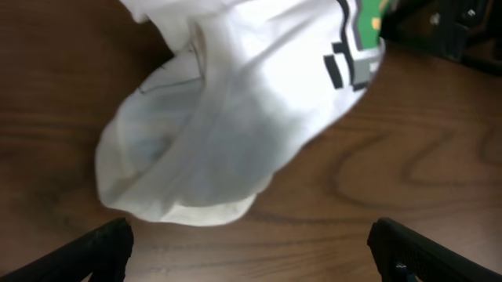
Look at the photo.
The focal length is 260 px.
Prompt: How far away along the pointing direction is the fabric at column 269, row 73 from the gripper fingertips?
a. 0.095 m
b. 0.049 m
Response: a. 0.095 m

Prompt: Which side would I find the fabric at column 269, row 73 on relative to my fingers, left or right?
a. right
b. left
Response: a. right

